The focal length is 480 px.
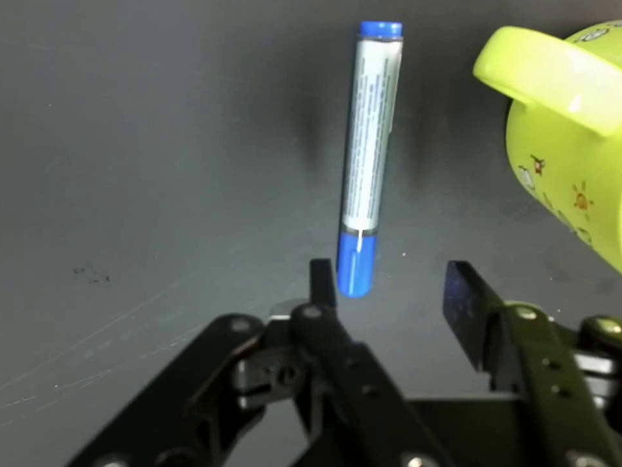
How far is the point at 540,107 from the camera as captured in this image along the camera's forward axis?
17.8 centimetres

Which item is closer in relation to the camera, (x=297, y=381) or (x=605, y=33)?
(x=297, y=381)

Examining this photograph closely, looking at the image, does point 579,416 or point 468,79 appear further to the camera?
point 468,79

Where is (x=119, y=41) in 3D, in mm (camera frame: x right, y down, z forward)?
(-83, -83, 206)

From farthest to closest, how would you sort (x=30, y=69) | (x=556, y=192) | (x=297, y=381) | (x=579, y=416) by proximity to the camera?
(x=30, y=69), (x=556, y=192), (x=297, y=381), (x=579, y=416)

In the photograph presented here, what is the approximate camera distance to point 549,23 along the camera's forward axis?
0.662 feet

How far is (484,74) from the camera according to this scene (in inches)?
6.48

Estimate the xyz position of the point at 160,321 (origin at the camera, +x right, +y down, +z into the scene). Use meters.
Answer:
(-0.086, 0.050, 0.271)

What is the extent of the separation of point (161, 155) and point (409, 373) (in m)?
0.19

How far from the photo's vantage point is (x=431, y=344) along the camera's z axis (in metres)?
0.28

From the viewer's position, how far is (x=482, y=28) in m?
0.20

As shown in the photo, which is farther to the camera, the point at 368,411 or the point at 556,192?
the point at 556,192

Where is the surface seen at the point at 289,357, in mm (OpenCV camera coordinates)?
(-5, 30, 116)

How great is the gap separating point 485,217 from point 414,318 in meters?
0.07

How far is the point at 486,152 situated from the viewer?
0.742 feet

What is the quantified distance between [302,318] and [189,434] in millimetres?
45

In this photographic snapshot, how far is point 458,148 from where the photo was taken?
226 millimetres

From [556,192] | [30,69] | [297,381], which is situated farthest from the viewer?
[30,69]

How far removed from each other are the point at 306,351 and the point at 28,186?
19.5 cm

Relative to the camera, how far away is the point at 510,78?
15.5 cm

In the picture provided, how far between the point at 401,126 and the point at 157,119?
0.371 ft

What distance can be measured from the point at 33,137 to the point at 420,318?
219mm

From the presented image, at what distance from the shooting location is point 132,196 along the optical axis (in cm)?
23.8
